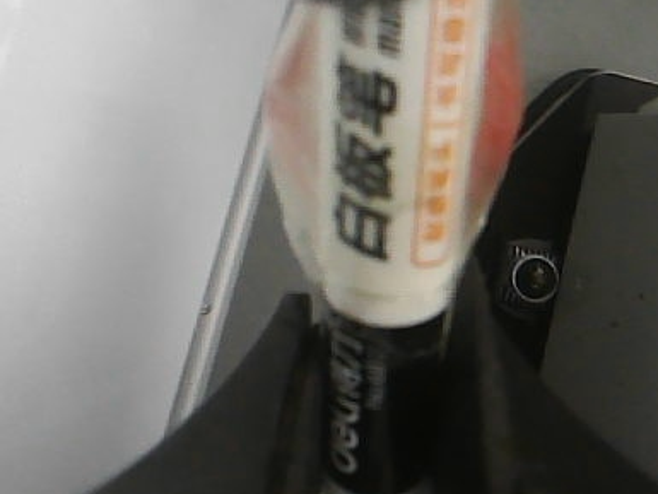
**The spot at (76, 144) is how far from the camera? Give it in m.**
0.308 m

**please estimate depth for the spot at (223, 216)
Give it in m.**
0.384 m

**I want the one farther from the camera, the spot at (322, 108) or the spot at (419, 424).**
The spot at (419, 424)

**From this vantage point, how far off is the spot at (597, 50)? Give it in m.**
1.056 m

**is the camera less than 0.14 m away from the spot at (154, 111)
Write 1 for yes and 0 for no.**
0

